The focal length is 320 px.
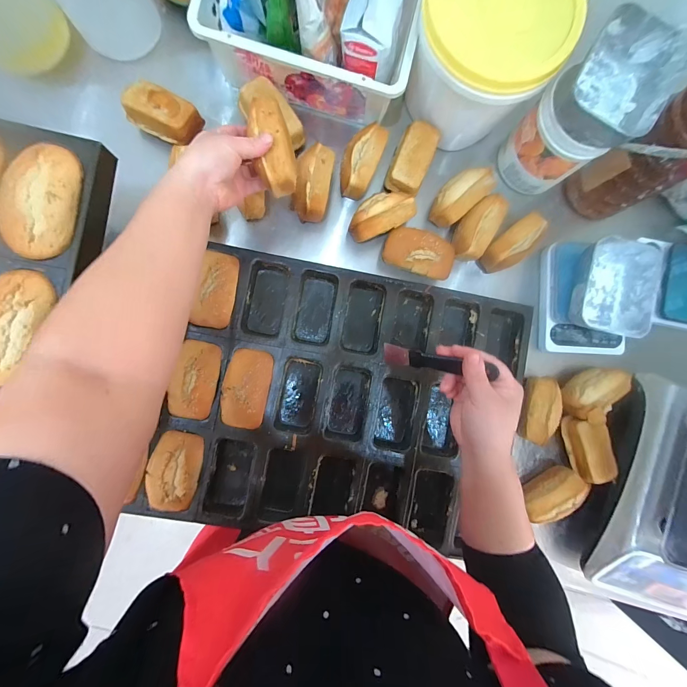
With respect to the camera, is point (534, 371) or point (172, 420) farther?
point (534, 371)

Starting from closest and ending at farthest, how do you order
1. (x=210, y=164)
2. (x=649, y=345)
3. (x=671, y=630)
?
(x=210, y=164)
(x=649, y=345)
(x=671, y=630)

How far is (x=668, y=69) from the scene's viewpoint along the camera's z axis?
15.41 inches

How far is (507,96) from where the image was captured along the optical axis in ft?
1.31

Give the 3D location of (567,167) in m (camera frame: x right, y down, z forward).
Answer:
(0.323, -0.253, 0.454)

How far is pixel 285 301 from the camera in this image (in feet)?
1.53

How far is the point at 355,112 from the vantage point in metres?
0.50

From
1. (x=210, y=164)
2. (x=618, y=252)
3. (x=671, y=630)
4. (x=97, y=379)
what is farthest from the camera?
(x=671, y=630)

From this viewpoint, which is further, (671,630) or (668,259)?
(671,630)

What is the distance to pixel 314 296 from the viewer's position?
0.50 meters

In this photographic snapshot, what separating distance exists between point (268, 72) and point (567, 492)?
0.76m

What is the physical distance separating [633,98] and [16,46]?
87.3 centimetres

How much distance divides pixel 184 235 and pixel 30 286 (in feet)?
0.52

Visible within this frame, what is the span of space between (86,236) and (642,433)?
0.78 metres

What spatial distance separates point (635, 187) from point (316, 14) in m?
0.51

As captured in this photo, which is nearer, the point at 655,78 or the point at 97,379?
the point at 97,379

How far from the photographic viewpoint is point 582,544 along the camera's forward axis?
50.1 cm

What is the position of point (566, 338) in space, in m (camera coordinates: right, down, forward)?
(0.365, -0.007, 0.517)

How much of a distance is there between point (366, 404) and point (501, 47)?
0.48m

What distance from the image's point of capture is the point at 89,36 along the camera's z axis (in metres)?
0.45

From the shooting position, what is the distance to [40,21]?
1.479 ft

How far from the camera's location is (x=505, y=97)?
0.40 meters

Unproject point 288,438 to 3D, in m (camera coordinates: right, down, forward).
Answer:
(-0.079, 0.138, 0.457)
